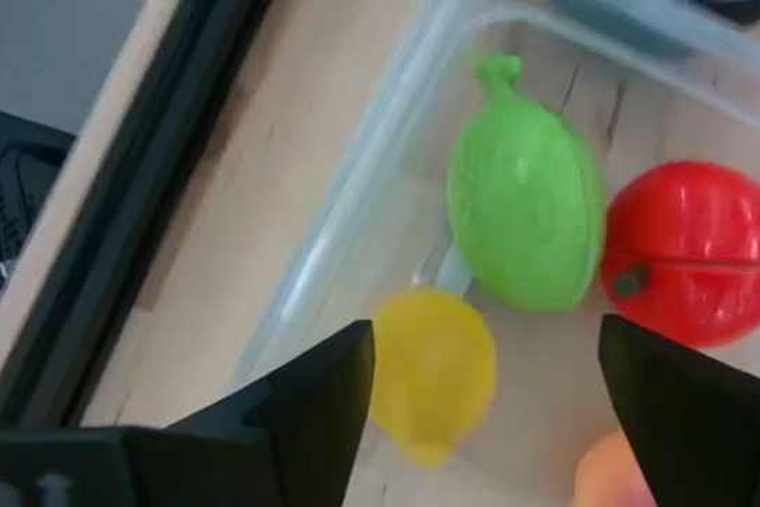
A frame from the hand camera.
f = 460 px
Query: Flicking between left and right images of a stereo camera here, which would appear to jump less: the tupperware @ (726,103) or the green fruit @ (527,185)?
A. the tupperware
B. the green fruit
Result: A.
Query: In a left-right flipped copy of this image, is the gripper to the right or left of the tupperware @ (726,103)?
A. right
B. left
Result: A.
Query: After a 180-degree roll of the camera about its lens axis, is the tupperware @ (726,103) pictured to the left or right of the green fruit @ (527,185)?
A. left
B. right
Result: A.
Query: Would the green fruit @ (527,185) need a longer hook than the tupperware @ (726,103) to pull it in to the camera?
A. no
B. yes
Result: A.
Query: If you slide a card upward over the picture from the bottom, which of the tupperware @ (726,103) or the green fruit @ (527,185) disappears sooner?
A. the tupperware
B. the green fruit
Result: B.
